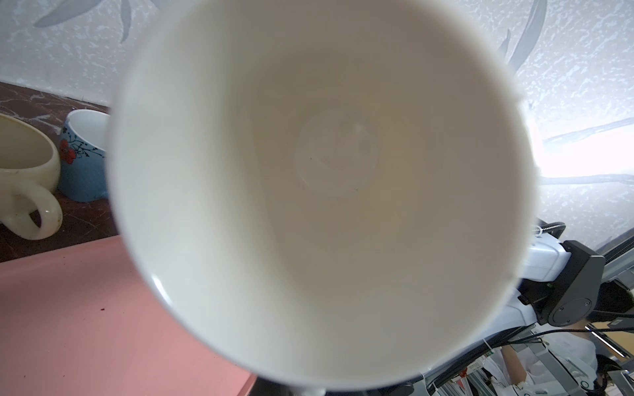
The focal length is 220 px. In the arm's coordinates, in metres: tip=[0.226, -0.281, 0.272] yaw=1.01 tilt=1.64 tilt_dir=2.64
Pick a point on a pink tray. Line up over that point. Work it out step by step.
Pink tray: pixel (91, 337)
Spot straight below the gripper: below the image
Gap right in the image ≈ -0.089 m
Gap up in the image ≈ 0.101 m
Image right, in the arm's axes = (cos(yaw), sin(yaw)) = (cos(1.01), sin(1.01)) = (0.532, 0.847)
Image up, in the arm's axes = (-sin(yaw), cos(yaw)) = (-0.847, 0.532)
Move = gap right × image right + gap up × image up = -0.089 × (0.532, 0.847) + 0.101 × (-0.847, 0.532) = (-0.133, -0.022) m
New position = tip + move = (0.226, -0.281) + (-0.133, -0.022) = (0.093, -0.303) m
Distance to move = √((-0.133)² + (-0.022)²) = 0.135 m
Already lined up (within 0.02 m)? 0.135 ≥ 0.02, so no
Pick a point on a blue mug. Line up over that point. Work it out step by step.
Blue mug: pixel (82, 139)
Spot straight below the gripper: below the image
Gap right in the image ≈ -0.237 m
Gap up in the image ≈ 0.206 m
Image right, in the arm's axes = (cos(yaw), sin(yaw)) = (cos(1.01), sin(1.01)) = (0.532, 0.847)
Image up, in the arm's axes = (-sin(yaw), cos(yaw)) = (-0.847, 0.532)
Move = gap right × image right + gap up × image up = -0.237 × (0.532, 0.847) + 0.206 × (-0.847, 0.532) = (-0.301, -0.091) m
New position = tip + move = (0.226, -0.281) + (-0.301, -0.091) = (-0.075, -0.372) m
Distance to move = √((-0.301)² + (-0.091)²) = 0.314 m
Already lined up (within 0.02 m)? 0.314 ≥ 0.02, so no
